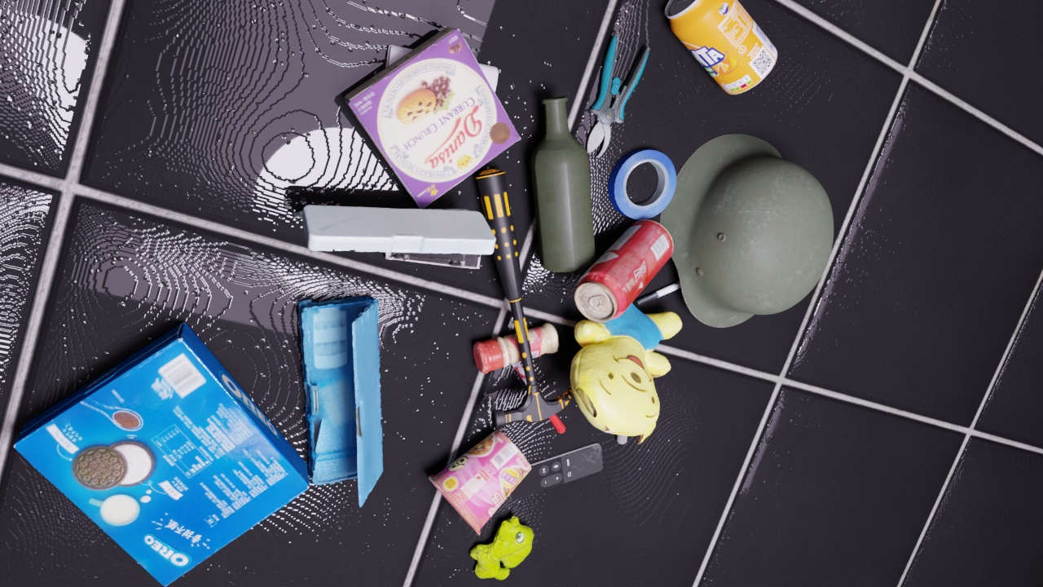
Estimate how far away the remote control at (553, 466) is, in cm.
106.3
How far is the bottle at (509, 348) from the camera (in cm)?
96.6
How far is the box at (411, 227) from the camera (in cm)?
81.3
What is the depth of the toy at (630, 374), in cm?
96.1
